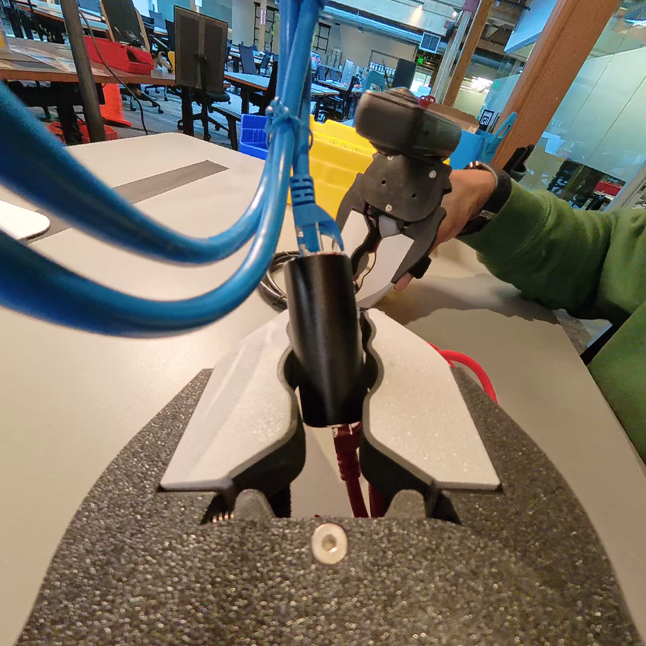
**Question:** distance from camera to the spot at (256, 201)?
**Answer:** 9.1 cm

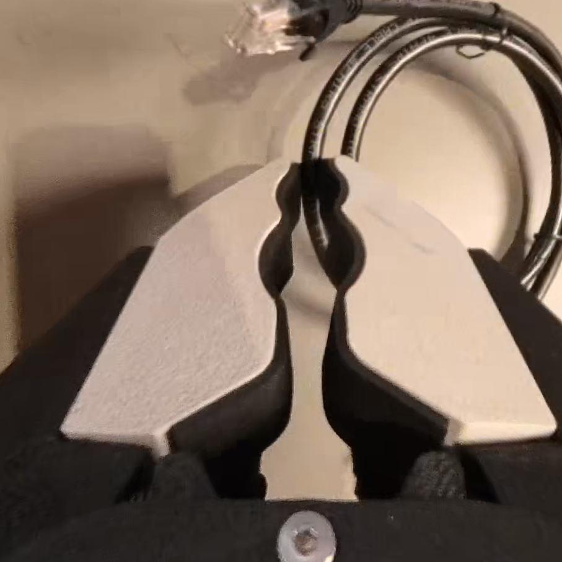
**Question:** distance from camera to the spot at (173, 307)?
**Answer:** 8.6 cm

